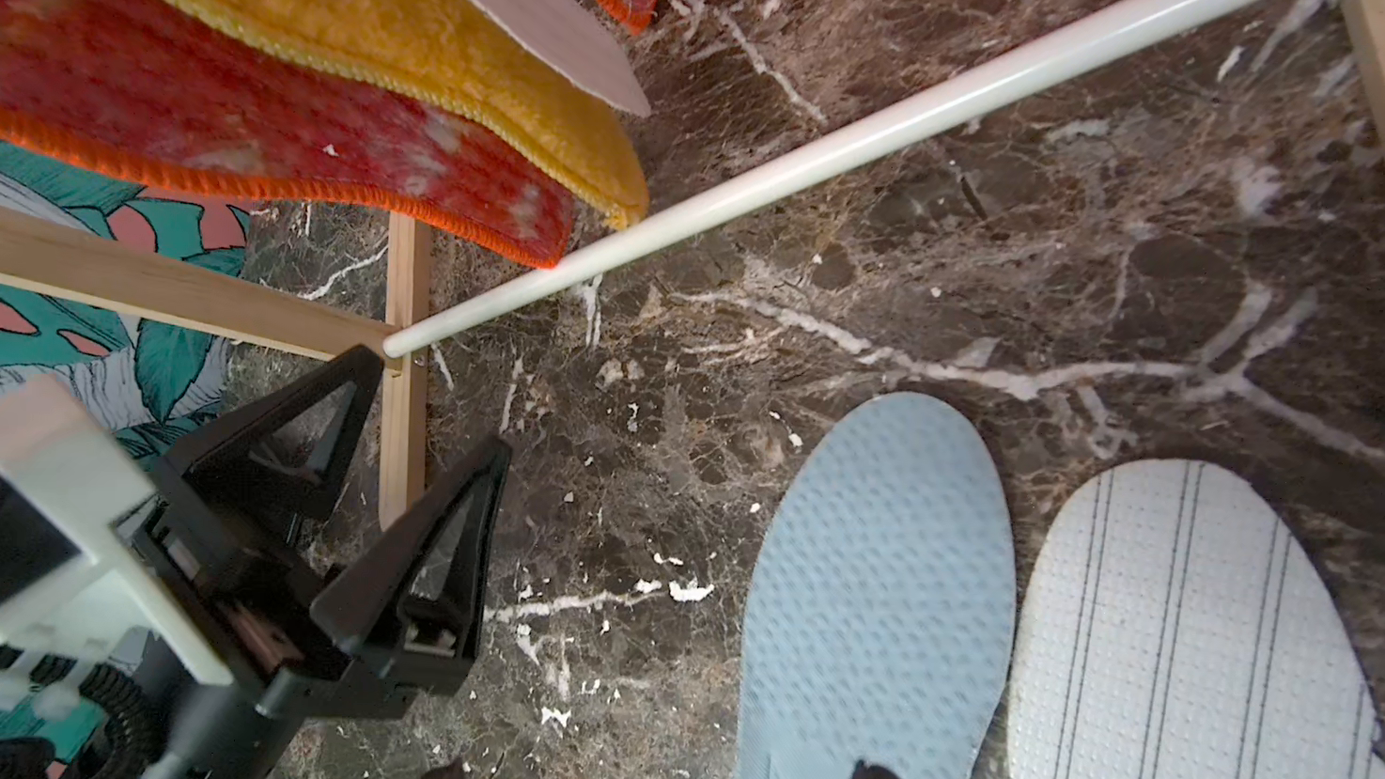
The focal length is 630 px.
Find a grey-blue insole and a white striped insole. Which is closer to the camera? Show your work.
Grey-blue insole: pixel (868, 579), depth ≈ 21.3 cm
White striped insole: pixel (1179, 696), depth ≈ 16.3 cm
Depths: 16.3 < 21.3
Closer to the camera: white striped insole
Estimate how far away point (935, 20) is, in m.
0.226
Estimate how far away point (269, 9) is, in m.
0.148
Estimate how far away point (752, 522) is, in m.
0.245
